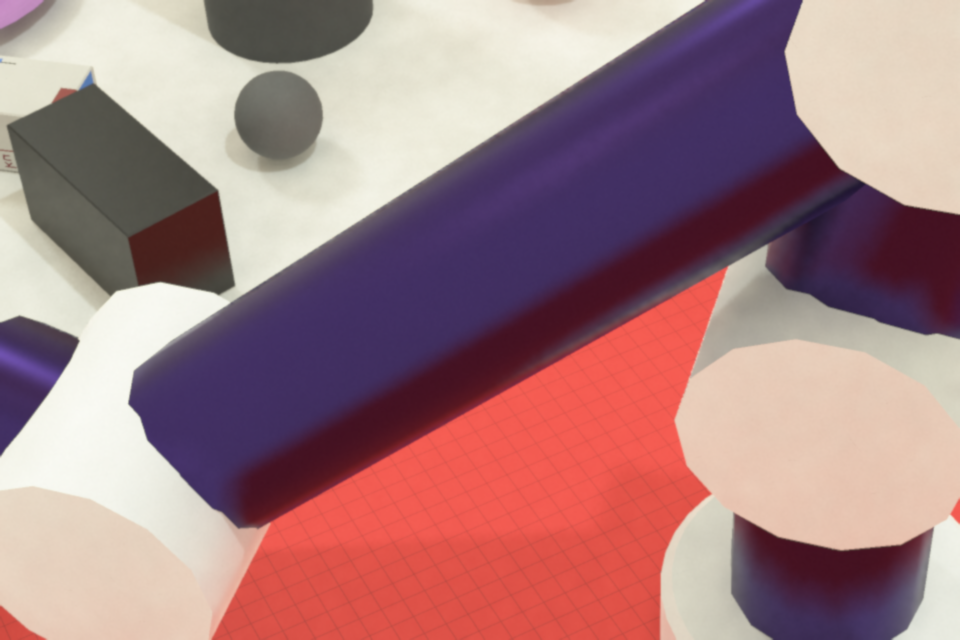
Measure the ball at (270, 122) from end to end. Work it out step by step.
Actual size ≈ 4.2 cm
Edge pixels: (247, 146), (309, 84)
Size in pixels = √((309 - 247)² + (146 - 84)²) = 88 px
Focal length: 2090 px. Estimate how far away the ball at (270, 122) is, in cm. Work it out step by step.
Distance = focal length × actual size / size in pixels = 2090 × 4.2 / 88 = 99.8 cm
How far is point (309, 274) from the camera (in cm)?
66.5
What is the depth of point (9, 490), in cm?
68.0
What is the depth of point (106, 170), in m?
0.93
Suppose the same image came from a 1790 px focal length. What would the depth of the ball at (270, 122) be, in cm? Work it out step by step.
Distance = focal length × actual size / size in pixels = 1790 × 4.2 / 88 = 85.4 cm
